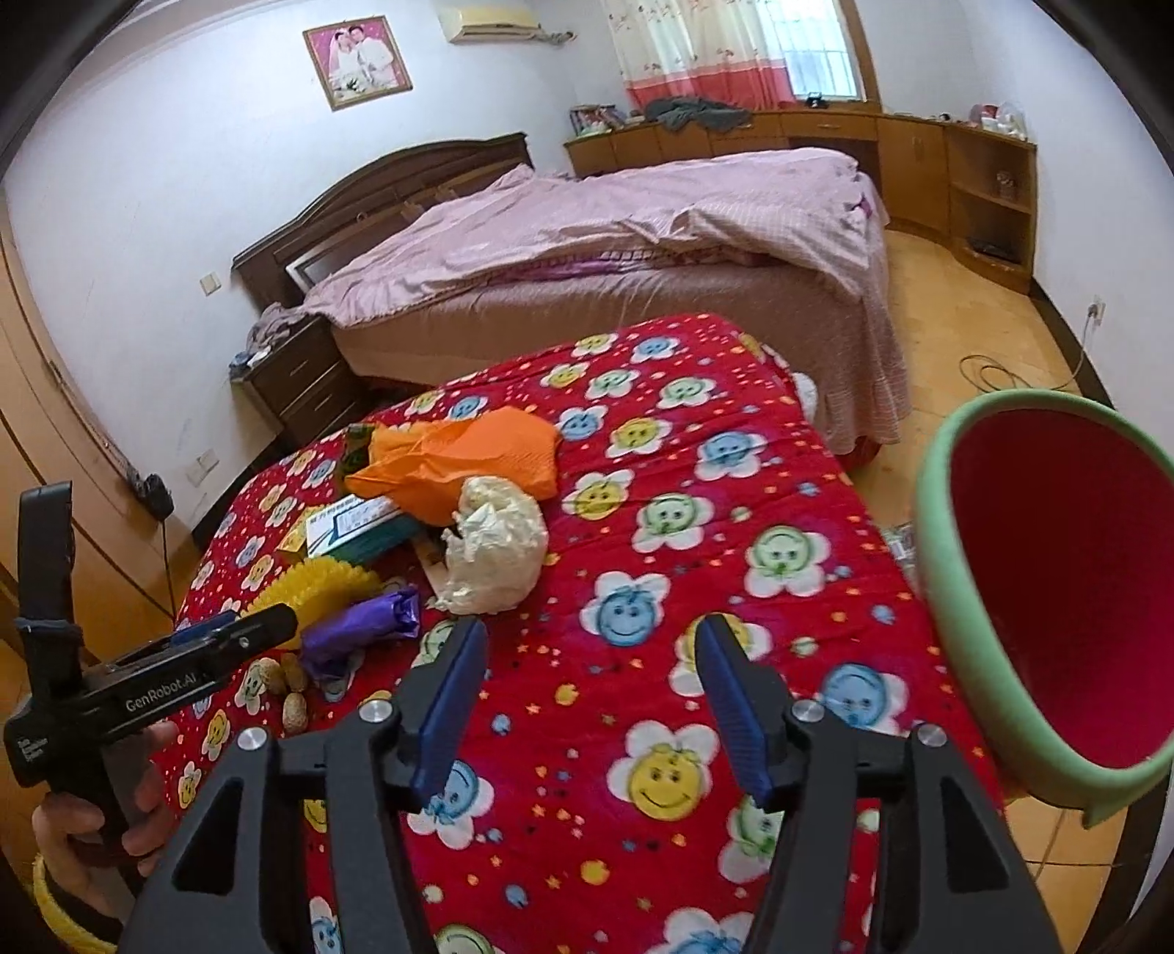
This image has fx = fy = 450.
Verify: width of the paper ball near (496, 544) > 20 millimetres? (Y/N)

Y

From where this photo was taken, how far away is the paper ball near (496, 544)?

approximately 183 millimetres

